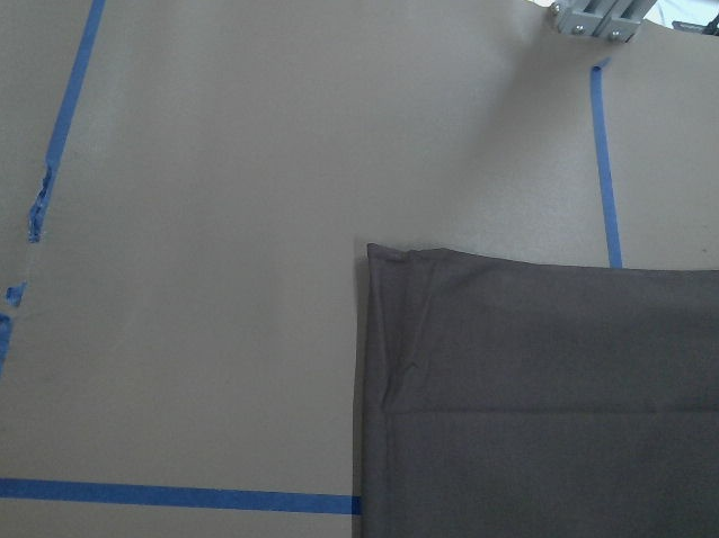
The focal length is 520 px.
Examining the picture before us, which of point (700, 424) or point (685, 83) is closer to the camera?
point (700, 424)

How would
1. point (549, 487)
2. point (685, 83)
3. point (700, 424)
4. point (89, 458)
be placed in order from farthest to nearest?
point (685, 83) → point (700, 424) → point (549, 487) → point (89, 458)

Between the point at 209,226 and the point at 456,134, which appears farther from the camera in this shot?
the point at 456,134

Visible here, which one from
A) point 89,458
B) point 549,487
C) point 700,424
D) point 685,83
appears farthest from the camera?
point 685,83

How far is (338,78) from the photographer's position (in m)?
0.406

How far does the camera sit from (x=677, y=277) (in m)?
0.384

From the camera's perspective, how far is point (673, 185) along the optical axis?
41.1cm

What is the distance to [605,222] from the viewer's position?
392 millimetres

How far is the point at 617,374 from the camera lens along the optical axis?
0.352 meters

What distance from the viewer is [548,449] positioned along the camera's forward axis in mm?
328

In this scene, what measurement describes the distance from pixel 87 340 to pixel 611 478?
1.098 feet

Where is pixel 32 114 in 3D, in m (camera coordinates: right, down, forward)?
(-0.227, -0.107, 0.363)

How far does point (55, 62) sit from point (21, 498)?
0.293 meters

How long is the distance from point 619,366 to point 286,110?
29.6 centimetres

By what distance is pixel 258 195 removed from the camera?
364mm

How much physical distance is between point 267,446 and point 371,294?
0.115 meters

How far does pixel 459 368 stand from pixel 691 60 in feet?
1.173

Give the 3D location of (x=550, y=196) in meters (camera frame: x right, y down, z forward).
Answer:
(0.143, -0.055, 0.394)

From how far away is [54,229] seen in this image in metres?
0.337

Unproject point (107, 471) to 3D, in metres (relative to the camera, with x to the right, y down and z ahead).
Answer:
(-0.142, 0.114, 0.294)

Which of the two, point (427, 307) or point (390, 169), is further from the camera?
point (390, 169)

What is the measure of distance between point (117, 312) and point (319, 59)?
0.787 ft

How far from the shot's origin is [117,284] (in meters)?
0.331
